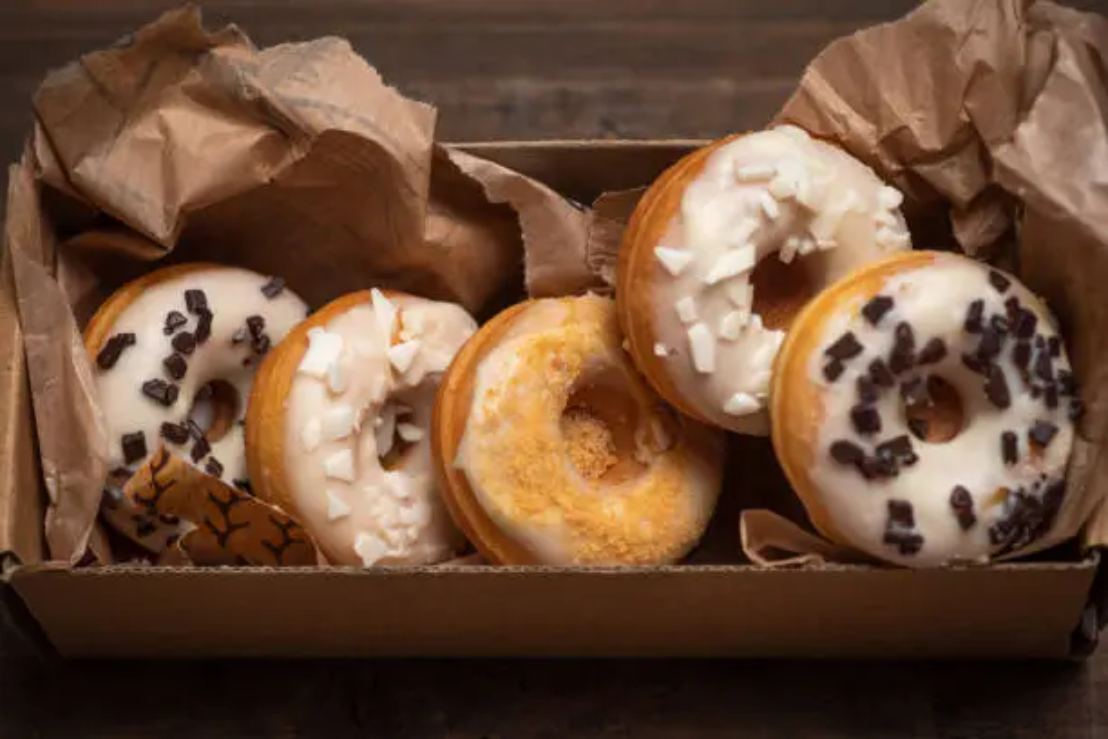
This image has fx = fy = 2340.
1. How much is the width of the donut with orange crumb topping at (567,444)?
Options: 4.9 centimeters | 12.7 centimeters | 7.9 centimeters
7.9 centimeters
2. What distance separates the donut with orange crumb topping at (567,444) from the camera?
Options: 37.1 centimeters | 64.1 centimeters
64.1 centimeters
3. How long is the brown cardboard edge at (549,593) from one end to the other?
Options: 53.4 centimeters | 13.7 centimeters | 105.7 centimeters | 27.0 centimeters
27.0 centimeters
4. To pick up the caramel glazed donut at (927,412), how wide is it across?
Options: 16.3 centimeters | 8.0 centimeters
8.0 centimeters
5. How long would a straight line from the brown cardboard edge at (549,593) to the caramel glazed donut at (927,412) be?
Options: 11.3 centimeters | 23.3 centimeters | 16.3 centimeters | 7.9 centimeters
11.3 centimeters
